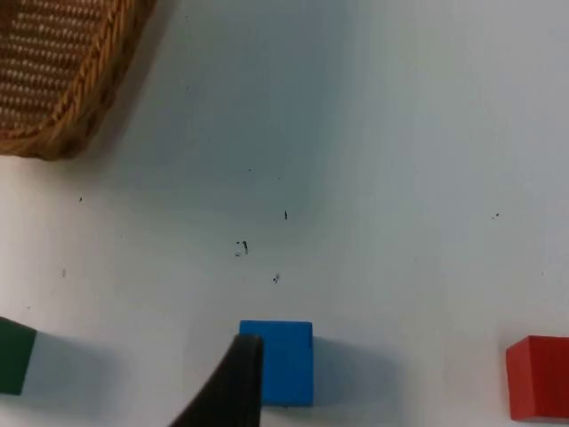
> camera to the blue cube at (x=282, y=359) distance pls
A: 53.8 cm B: 22.9 cm C: 35.1 cm D: 14.9 cm
C: 35.1 cm
> What's the distance to the surface at (x=149, y=197) from the camera position?
A: 46.5 cm B: 70.5 cm
A: 46.5 cm
> At what distance from the camera does the surface at (x=183, y=45) appear?
A: 114.5 cm B: 52.7 cm
B: 52.7 cm
> nearer the camera? the surface at (x=148, y=407) or the surface at (x=430, y=132)
A: the surface at (x=430, y=132) B: the surface at (x=148, y=407)
B: the surface at (x=148, y=407)
> How far do you reckon the surface at (x=430, y=132) is from the blue cube at (x=282, y=359)?
A: 23.9 cm B: 13.4 cm C: 42.6 cm D: 75.8 cm
A: 23.9 cm
